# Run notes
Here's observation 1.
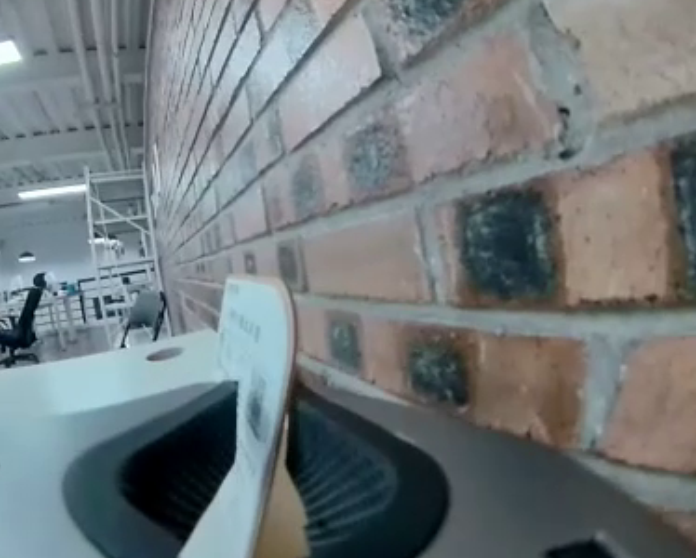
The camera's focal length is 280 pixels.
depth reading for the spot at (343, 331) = 21.3 centimeters
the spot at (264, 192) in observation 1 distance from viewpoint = 26.8 centimeters
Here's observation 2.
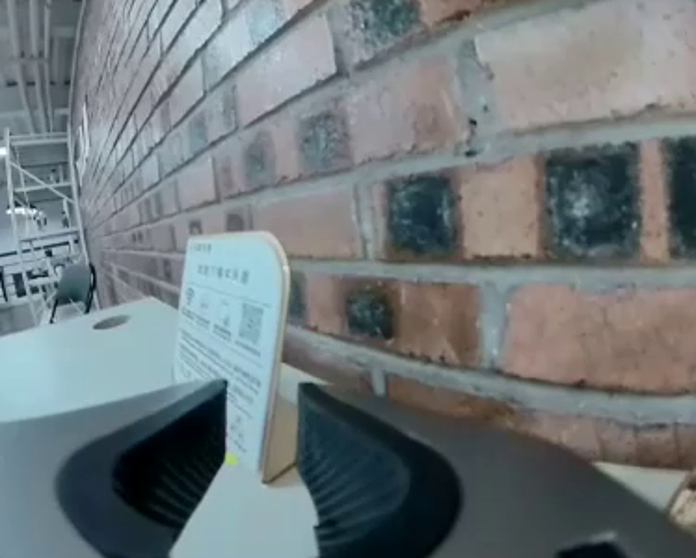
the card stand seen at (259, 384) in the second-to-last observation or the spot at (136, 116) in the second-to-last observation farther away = the spot at (136, 116) in the second-to-last observation
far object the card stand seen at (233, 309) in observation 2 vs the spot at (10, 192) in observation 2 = the spot at (10, 192) in observation 2
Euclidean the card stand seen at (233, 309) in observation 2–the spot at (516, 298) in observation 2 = 14.4 centimeters
